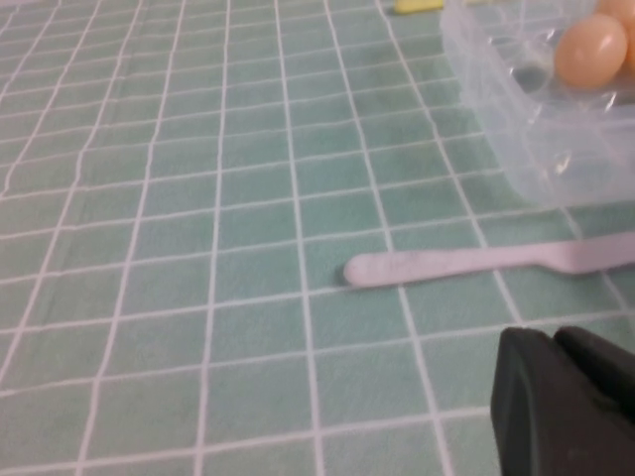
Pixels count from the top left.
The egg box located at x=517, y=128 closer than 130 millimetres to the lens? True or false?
false

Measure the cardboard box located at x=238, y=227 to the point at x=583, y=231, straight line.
I can't find the cardboard box in this picture.

